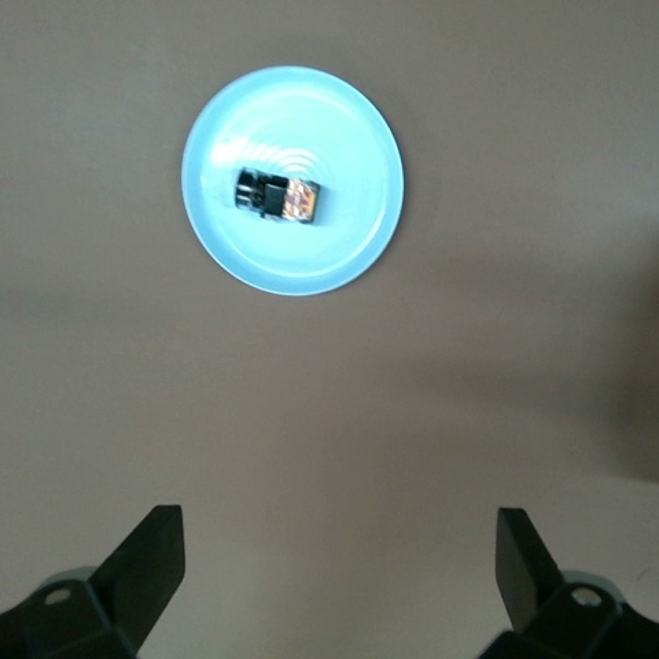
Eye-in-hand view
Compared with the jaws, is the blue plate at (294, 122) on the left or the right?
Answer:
left
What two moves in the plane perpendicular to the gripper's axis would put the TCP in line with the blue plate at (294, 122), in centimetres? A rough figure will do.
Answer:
left by 6; up by 22
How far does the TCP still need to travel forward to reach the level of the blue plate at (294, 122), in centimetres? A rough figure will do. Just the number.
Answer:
30
